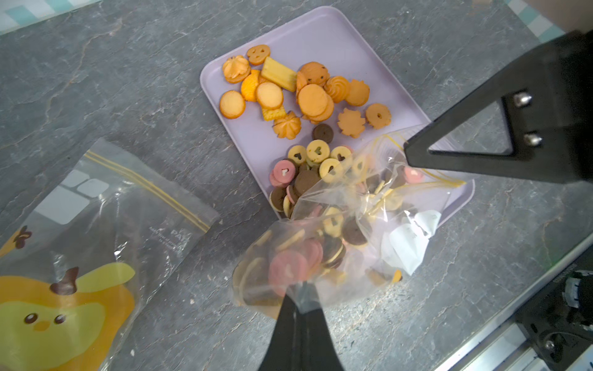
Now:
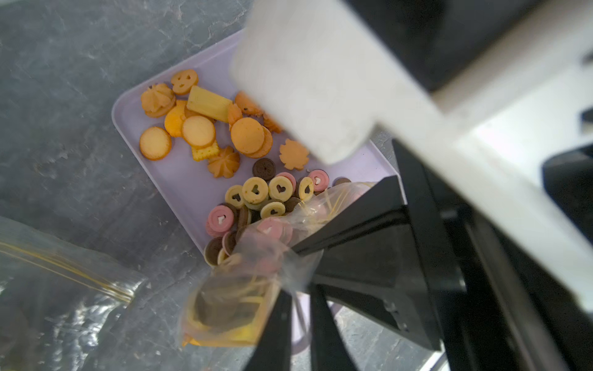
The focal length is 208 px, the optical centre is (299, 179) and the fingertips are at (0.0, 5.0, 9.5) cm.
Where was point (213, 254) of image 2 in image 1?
[278, 201]
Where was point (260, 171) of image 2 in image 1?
[320, 135]
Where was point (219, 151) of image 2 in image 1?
[285, 114]
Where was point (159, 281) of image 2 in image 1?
[229, 219]
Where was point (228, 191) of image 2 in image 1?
[291, 150]
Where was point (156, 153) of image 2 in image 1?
[233, 112]
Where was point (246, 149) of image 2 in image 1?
[310, 112]
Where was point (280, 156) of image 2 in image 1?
[338, 123]
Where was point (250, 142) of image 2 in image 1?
[314, 106]
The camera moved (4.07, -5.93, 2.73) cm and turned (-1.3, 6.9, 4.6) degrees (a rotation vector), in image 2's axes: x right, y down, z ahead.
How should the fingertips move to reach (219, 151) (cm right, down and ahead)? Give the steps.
Match in image 1: (285, 114)
Lens distortion: small, but non-square pixels can throw off triangulation
Depth ≈ 27.1 cm
Right of the camera = (x - centre x) · depth / focal length = (219 - 299) · 27.1 / 208 = -10.4 cm
Down from the camera = (y - centre y) · depth / focal length = (151 - 179) · 27.1 / 208 = -3.6 cm
Offset = (right, down, depth) - fingertips = (-10.4, -3.6, 27.1) - (0.0, 5.0, 9.5) = (-10.4, -8.6, 17.6) cm
Between the fingers? no
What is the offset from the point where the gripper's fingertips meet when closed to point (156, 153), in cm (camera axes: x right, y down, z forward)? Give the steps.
Match in image 1: (233, 112)
Lens distortion: small, but non-square pixels can throw off triangulation
Depth ≈ 26.4 cm
Right of the camera ≈ -18.2 cm
Down from the camera ≈ -3.1 cm
Offset = (right, down, depth) - fingertips = (-18.2, -3.1, 26.4) - (0.0, 5.0, 9.5) = (-18.2, -8.1, 16.9) cm
Between the fingers? no
